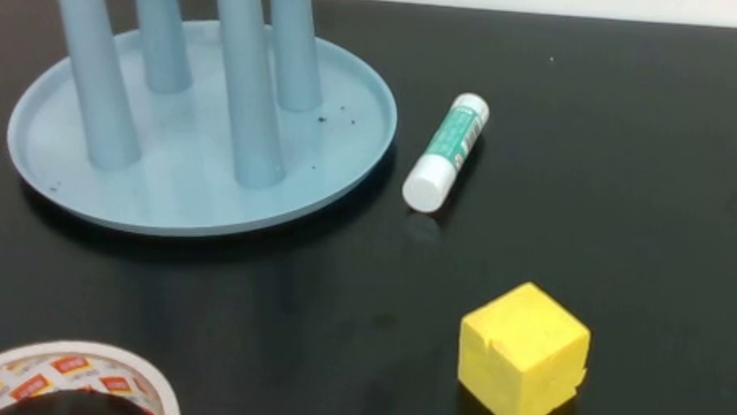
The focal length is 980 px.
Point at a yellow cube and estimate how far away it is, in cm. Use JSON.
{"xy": [525, 344], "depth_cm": 39.5}
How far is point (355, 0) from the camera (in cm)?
67.7
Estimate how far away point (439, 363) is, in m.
0.432
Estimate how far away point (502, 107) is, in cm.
59.2
